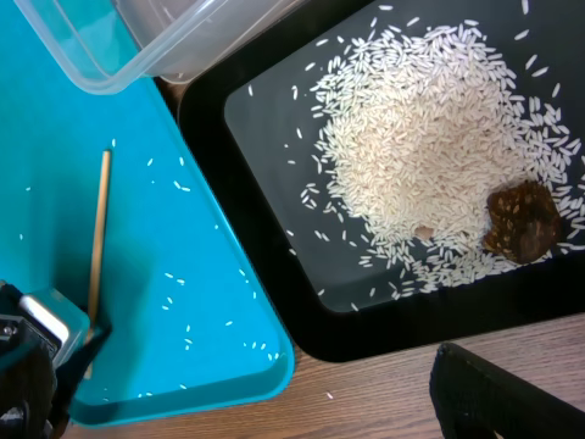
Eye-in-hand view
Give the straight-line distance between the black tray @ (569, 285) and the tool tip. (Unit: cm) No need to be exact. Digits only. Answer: 21
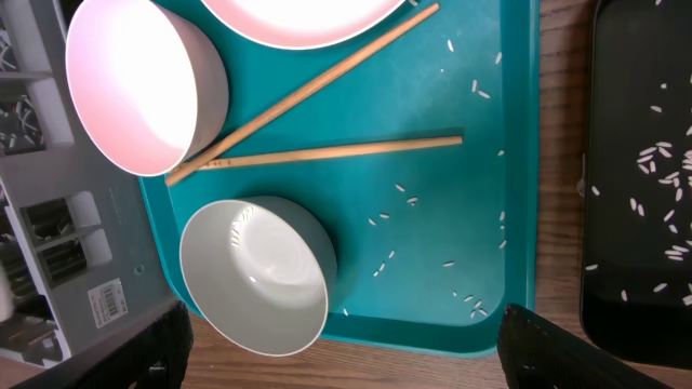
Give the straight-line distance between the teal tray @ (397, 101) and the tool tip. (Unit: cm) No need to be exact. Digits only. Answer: 16
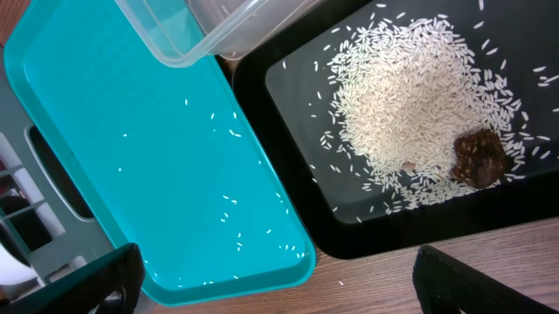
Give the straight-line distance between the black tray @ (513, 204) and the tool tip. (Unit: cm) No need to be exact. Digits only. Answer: 21
